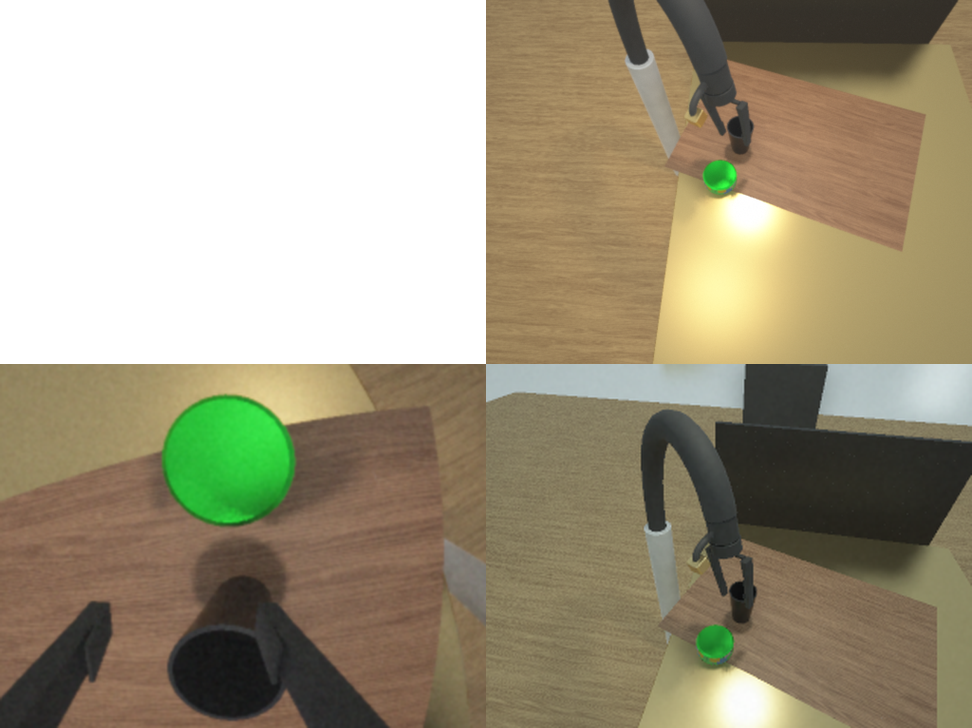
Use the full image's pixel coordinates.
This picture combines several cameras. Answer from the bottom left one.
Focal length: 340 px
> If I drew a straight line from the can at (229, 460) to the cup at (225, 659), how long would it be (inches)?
5.3 inches.
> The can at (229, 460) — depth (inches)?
8.0 inches.
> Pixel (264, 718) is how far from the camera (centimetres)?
29.7 centimetres.
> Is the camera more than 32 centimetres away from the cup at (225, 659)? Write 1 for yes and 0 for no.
0
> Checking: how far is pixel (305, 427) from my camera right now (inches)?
8.9 inches.
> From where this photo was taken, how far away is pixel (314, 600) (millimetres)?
260 millimetres.
